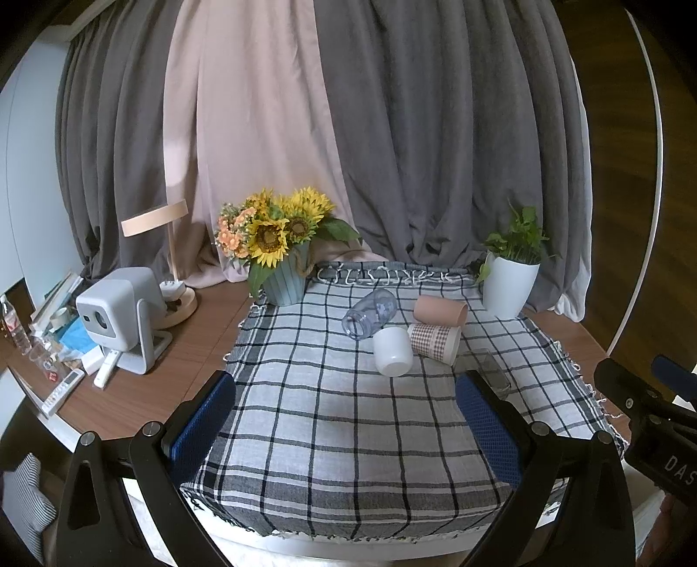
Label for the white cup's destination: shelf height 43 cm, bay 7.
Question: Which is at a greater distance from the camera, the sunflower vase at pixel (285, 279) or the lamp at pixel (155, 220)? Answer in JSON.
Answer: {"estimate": "sunflower vase"}

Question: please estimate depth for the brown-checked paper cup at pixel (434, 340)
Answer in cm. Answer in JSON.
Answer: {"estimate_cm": 44.1}

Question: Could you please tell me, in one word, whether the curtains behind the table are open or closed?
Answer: Closed

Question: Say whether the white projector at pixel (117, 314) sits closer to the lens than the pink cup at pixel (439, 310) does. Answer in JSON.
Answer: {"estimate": true}

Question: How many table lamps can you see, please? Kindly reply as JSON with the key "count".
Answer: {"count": 1}

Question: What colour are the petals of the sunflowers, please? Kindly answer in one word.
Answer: Yellow

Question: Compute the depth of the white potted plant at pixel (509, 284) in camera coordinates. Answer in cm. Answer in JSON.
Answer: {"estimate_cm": 52.4}

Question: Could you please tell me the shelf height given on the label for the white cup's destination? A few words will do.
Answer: 43 cm

